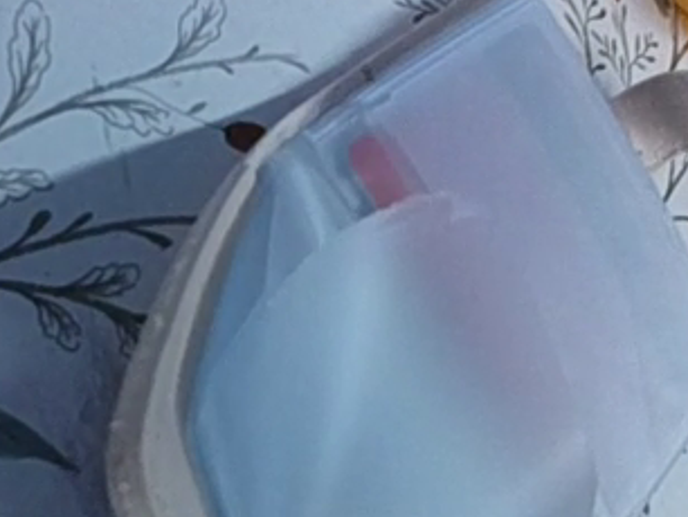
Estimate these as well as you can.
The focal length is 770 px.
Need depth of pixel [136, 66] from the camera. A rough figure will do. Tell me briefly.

About 11 centimeters from the camera.

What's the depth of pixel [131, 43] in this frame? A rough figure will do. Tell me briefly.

11 centimeters from the camera.

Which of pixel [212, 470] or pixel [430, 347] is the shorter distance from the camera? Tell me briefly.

Pixel [212, 470], I think.

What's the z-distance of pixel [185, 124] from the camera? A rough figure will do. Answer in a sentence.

Its depth is about 12 centimeters.

